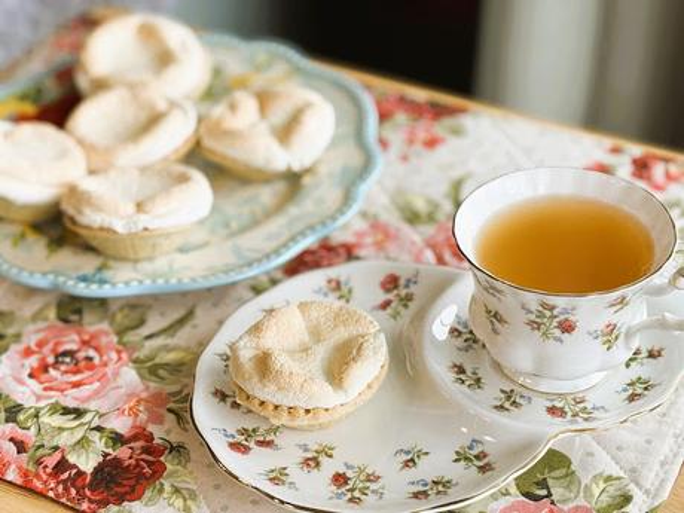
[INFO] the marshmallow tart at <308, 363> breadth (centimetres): 6.5
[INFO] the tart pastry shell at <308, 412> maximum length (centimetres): 5.7
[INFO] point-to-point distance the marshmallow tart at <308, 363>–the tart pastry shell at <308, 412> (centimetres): 2.3
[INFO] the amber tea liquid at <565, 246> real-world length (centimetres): 7.4
